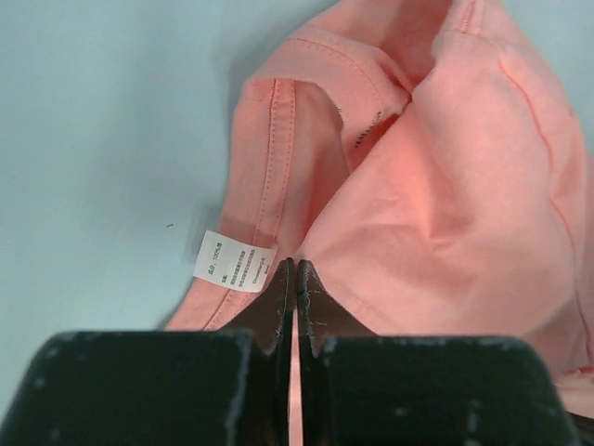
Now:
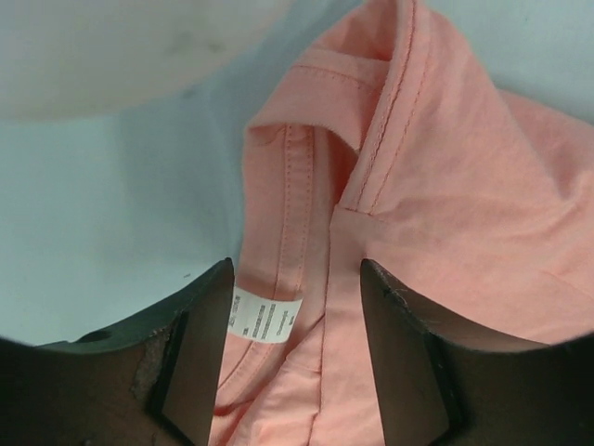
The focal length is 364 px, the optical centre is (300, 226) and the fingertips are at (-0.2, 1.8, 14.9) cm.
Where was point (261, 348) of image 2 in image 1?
[236, 299]
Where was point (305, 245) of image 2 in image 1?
[284, 195]
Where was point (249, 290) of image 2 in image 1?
[230, 236]
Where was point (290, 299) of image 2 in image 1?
[267, 246]
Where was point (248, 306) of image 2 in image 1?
[228, 252]
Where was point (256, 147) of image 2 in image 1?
[248, 103]
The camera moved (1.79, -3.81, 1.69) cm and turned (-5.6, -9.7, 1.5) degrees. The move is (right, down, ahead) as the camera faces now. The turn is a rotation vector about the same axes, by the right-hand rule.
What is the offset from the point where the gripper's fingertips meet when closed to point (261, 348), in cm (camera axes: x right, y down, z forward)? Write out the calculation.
In image 1: (236, 299)
Lens distortion: small
Corrected for the turn = (236, 299) rotated by (5.6, 9.7, -1.5) degrees = (300, 263)
Disparity in y = 263 − 348 = -85 px
Pixels from centre = 263 − 226 = 37 px
Depth = (focal length × move down − pixels from centre × move ahead) / disparity = (364 × (-3.81) − 37 × 1.69) / (-85) = (-1386.84 − 62.53) / (-85) = -1449.37 / (-85) = 17.1 cm
Right of the camera = (x − centre x) × depth / focal length = (261 − 300) × 17.1 / 364 = -1.8 cm
Down from the camera = (y − centre y) × depth / focal length = (348 − 226) × 17.1 / 364 = 5.7 cm
From the fingertips = (right, down, depth) − fingertips = (-1.8, 5.7, 17.1) − (-0.2, 1.8, 14.9) = (-1.6, 3.9, 2.2) cm
Between the fingers? no
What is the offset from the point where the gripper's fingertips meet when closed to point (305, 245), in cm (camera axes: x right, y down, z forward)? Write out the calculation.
In image 1: (284, 195)
Lens distortion: small
Corrected for the turn = (284, 195) rotated by (5.6, 9.7, -1.5) degrees = (345, 158)
Disparity in y = 158 − 245 = -87 px
Pixels from centre = 158 − 226 = -68 px
Depth = (focal length × move down − pixels from centre × move ahead) / disparity = (364 × (-3.81) − (-68) × 1.69) / (-87) = (-1386.84 − (-114.92)) / (-87) = -1271.92 / (-87) = 14.6 cm
Right of the camera = (x − centre x) × depth / focal length = (305 − 300) × 14.6 / 364 = 0.2 cm
Down from the camera = (y − centre y) × depth / focal length = (245 − 226) × 14.6 / 364 = 0.8 cm
From the fingertips = (right, down, depth) − fingertips = (0.2, 0.8, 14.6) − (-0.2, 1.8, 14.9) = (0.4, -1.0, -0.3) cm
Between the fingers? maybe
